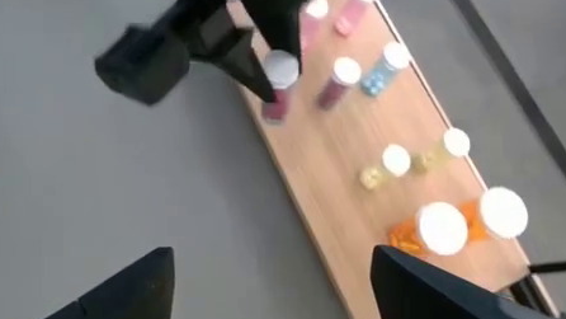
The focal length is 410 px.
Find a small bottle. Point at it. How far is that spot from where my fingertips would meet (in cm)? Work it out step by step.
Where the fingertips would meet: pixel (281, 269), depth ~ 10.9 cm
Small bottle: pixel (396, 59), depth ~ 39.3 cm
Ahead = object depth - fingertip depth = 39.3 - 10.9 = 28.4 cm
Right of the fingertips ~ 13.8 cm
Down from the fingertips ~ -15.2 cm
Total distance = sqrt(ahead**2 + right**2 + down**2) = sqrt(28.4**2 + 13.8**2 + (-15.2)**2) = 35.0 cm
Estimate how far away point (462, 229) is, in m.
0.350
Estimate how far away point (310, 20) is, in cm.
40.5
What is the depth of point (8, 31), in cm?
46.4
